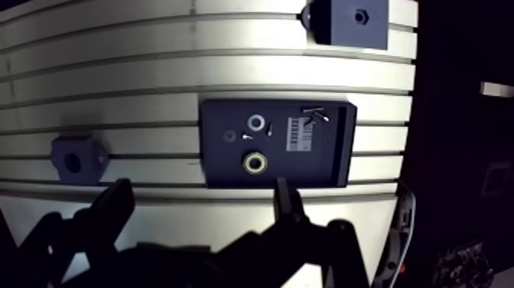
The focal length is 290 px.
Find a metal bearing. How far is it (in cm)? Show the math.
Position in the image: (255, 160)
Edges: (242, 163), (267, 163)
Size in the image = 267 - 242 = 25 px
Actual size ~ 3.5 cm
Depth = focal length * actual size / size in the image = 290 * 3.5 / 25 = 40.6 cm
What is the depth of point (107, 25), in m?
0.357
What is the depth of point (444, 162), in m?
1.494
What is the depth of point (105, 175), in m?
0.439
